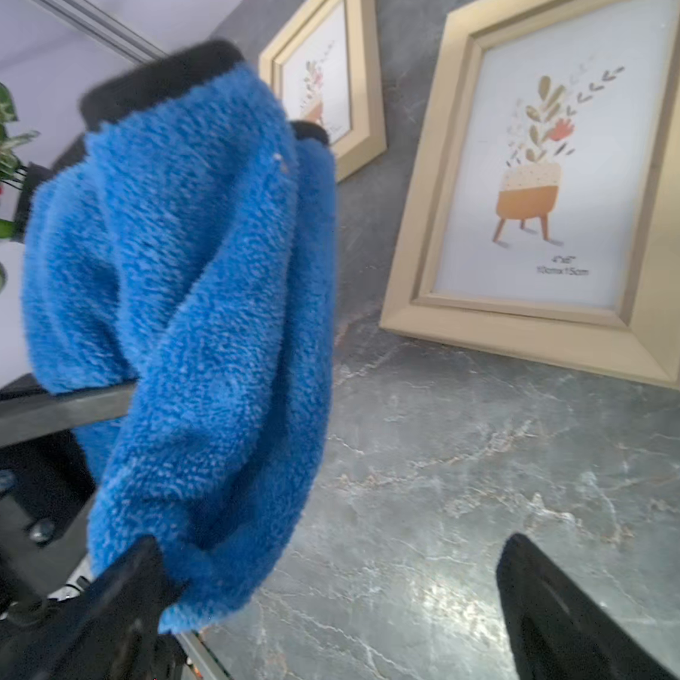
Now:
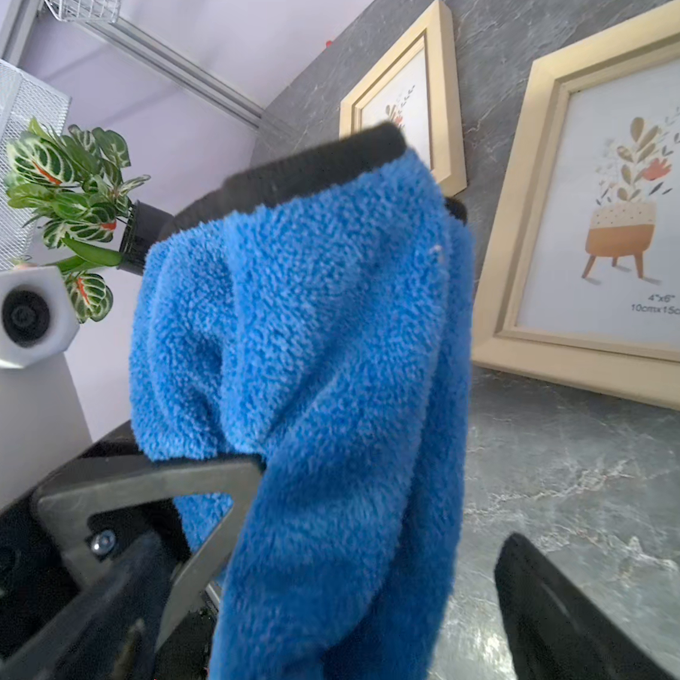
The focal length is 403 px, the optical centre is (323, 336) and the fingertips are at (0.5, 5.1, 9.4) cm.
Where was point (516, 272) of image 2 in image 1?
[431, 237]
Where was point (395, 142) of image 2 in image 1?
[225, 55]
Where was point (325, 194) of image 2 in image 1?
[161, 108]
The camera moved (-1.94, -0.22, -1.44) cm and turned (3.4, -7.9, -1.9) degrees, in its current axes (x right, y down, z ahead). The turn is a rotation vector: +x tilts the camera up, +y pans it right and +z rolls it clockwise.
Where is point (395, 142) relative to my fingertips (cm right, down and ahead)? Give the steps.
Match in image 1: (225, 55)
Lens distortion: small
With the camera's turn undone = (225, 55) rotated by (-3.4, 7.9, 1.9) degrees = (293, 93)
Shift in x = 293 − 395 = -102 px
Pixels from centre = 293 − 323 = -30 px
Depth = (focal length × move right − pixels from centre × move ahead) ÷ shift = (403 × (-1.94) − (-30) × (-1.44)) ÷ (-102) = (-781.82 − 43.2) ÷ (-102) = -825.02 ÷ (-102) = 8.1 cm
Right of the camera ≈ 1.5 cm
Down from the camera ≈ -3.6 cm
Offset = (right, down, depth) − fingertips = (1.5, -3.6, 8.1) − (0.5, 5.1, 9.4) = (1.0, -8.7, -1.3) cm
Between the fingers? no
